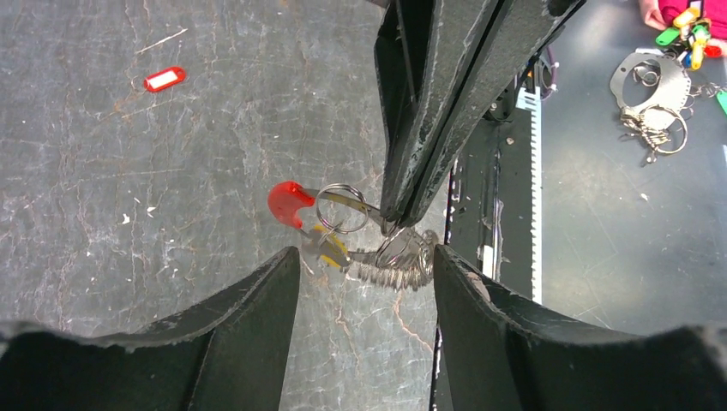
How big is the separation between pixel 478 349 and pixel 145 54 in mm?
512

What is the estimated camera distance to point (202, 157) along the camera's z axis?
419mm

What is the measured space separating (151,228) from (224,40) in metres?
0.254

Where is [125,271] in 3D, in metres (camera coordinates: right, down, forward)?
(-0.243, 0.065, 0.366)

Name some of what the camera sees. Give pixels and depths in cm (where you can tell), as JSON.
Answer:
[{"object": "grey table", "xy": [171, 214], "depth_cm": 39.3}, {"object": "keyring", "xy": [343, 208]}, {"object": "red key", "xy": [163, 79], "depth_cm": 43.5}, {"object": "yellow key", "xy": [330, 247]}, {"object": "black base rail", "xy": [489, 211], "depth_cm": 47.4}]

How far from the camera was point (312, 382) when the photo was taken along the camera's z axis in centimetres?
37.1

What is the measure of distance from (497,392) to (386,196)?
0.229 ft

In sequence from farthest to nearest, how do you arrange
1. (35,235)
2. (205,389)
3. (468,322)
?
(35,235) → (468,322) → (205,389)

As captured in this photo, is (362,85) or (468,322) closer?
(468,322)

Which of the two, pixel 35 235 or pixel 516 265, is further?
pixel 516 265

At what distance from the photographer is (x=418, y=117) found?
4.37 inches

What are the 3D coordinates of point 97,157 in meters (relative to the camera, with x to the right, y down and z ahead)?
(-0.293, -0.052, 0.395)

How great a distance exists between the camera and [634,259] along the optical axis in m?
0.496

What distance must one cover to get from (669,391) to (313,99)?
0.473m

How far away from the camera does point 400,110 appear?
134 mm

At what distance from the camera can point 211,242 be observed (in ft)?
1.287

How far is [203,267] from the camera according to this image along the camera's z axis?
0.383 meters

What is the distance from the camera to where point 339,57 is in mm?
501
